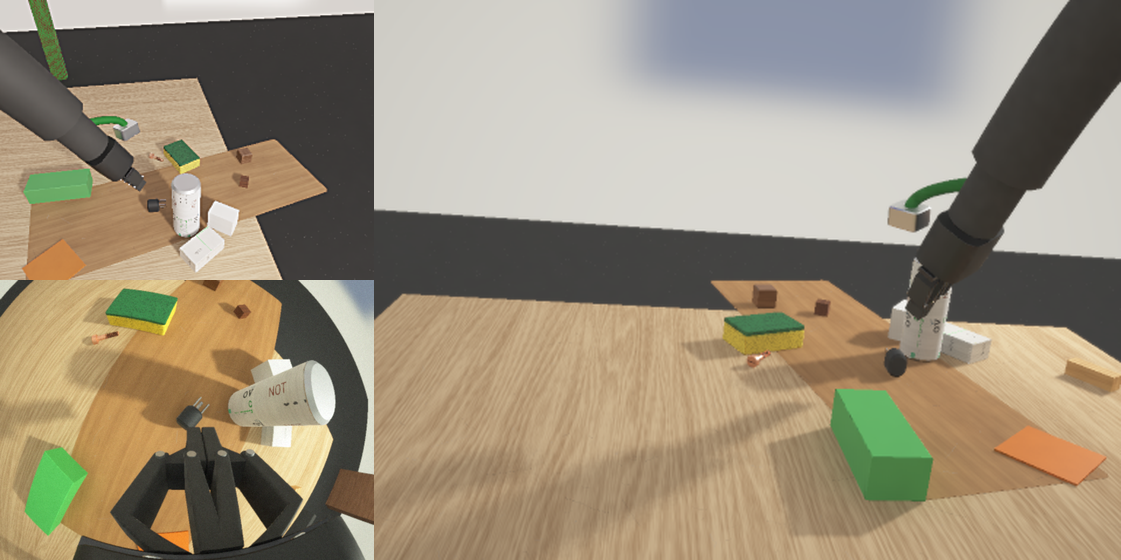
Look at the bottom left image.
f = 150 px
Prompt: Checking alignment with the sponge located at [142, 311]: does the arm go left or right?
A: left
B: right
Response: A

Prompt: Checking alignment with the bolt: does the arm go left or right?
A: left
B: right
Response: A

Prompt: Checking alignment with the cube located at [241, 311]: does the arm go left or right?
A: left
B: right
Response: B

